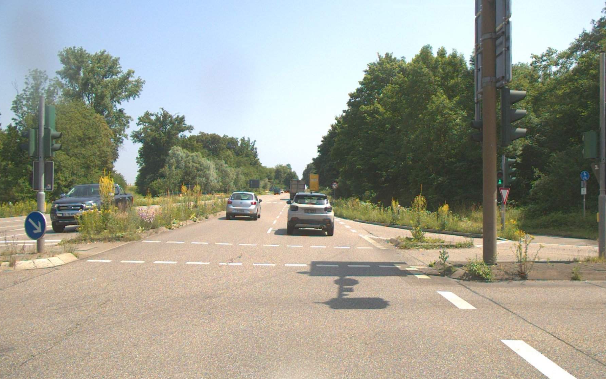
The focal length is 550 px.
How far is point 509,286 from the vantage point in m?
9.69

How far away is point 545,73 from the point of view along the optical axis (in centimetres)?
4803

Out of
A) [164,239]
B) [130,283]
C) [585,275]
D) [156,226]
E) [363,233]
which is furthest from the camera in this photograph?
[363,233]

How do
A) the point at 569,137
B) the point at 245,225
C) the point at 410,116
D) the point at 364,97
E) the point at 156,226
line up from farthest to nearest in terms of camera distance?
the point at 364,97 → the point at 410,116 → the point at 569,137 → the point at 245,225 → the point at 156,226

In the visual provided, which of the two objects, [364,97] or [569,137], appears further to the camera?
[364,97]

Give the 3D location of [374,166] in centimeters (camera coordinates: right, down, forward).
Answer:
(634, -192, 4848)

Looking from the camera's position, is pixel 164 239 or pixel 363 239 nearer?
pixel 164 239

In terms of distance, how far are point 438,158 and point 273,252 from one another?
25.0m

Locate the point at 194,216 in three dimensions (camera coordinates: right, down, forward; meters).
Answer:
(-5.18, 1.22, 26.31)

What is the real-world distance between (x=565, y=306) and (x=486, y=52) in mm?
5453

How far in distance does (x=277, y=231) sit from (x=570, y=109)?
23.0m

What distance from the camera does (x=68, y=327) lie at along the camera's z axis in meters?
6.39

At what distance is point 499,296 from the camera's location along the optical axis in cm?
869

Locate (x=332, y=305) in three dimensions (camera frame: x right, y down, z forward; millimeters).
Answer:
(417, 1557, 7699)

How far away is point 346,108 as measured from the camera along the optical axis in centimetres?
5691

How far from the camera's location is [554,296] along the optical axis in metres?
8.61

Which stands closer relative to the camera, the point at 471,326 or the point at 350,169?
the point at 471,326

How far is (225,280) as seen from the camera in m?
9.92

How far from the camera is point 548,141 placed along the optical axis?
38625 millimetres

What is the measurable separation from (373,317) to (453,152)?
32.4m

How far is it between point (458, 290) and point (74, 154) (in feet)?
245

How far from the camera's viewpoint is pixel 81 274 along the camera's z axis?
10172 mm

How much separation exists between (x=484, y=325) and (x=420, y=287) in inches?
104
